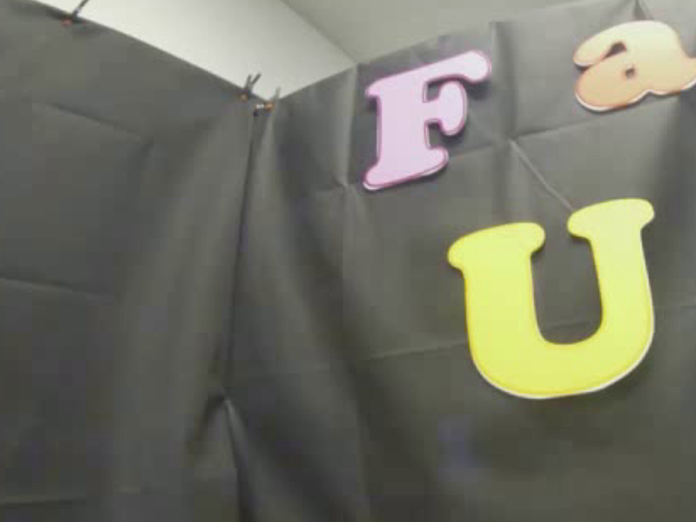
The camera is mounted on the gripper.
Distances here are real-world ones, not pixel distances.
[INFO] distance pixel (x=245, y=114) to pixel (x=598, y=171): 98.6cm.
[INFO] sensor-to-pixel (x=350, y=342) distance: 100.6cm.
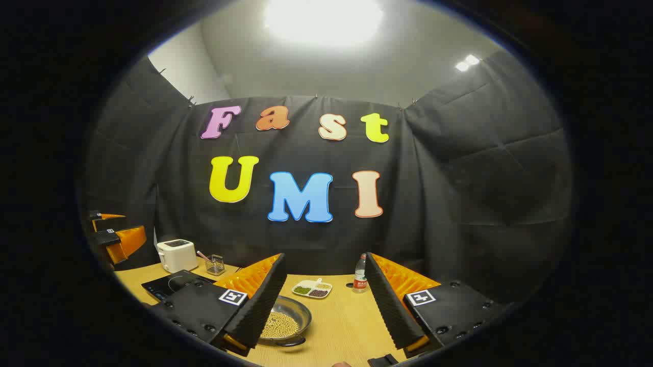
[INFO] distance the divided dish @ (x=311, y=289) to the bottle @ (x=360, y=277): 22.3cm.
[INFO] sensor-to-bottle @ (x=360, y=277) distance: 58.7cm.
